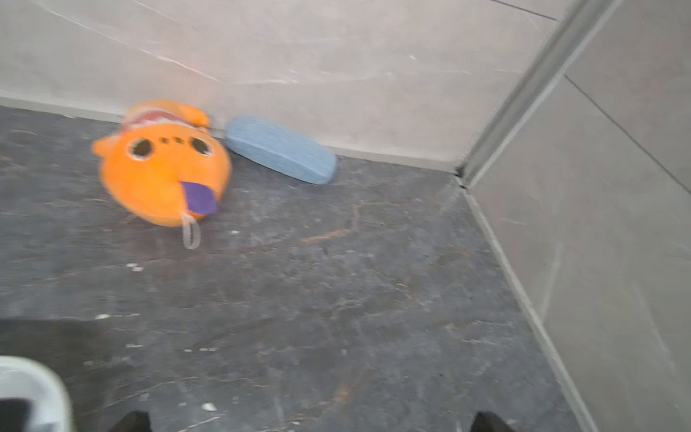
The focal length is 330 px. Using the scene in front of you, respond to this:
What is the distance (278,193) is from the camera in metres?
0.432

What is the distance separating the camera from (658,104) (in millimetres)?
405

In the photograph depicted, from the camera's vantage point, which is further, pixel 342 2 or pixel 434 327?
pixel 342 2

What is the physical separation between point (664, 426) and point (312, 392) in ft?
1.246

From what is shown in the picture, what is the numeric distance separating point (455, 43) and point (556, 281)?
33.5 centimetres

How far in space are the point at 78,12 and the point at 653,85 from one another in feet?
2.136

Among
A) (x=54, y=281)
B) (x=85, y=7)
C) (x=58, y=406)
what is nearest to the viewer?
(x=58, y=406)

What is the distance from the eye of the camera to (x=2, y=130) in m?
0.353

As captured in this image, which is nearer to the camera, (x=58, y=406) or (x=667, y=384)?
(x=58, y=406)

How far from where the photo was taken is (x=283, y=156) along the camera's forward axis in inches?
16.90

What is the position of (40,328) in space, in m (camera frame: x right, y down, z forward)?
(-0.253, 0.087, 0.247)

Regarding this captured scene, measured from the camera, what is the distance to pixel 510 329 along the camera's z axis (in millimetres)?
416

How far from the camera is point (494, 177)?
584mm

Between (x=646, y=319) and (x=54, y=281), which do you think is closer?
(x=54, y=281)

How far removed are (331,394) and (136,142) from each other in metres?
0.280

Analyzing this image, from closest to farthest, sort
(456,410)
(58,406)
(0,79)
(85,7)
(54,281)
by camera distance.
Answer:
(58,406) → (54,281) → (456,410) → (85,7) → (0,79)

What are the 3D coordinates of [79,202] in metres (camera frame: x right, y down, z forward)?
(-0.284, -0.013, 0.329)

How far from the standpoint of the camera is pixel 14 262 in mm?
271

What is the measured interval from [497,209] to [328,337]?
37.9 centimetres

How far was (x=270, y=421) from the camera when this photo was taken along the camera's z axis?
0.866 feet

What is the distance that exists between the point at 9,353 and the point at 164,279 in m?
0.122

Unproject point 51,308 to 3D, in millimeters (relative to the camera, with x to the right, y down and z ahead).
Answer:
(-253, 75, 259)

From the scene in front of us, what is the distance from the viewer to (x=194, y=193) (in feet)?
0.972
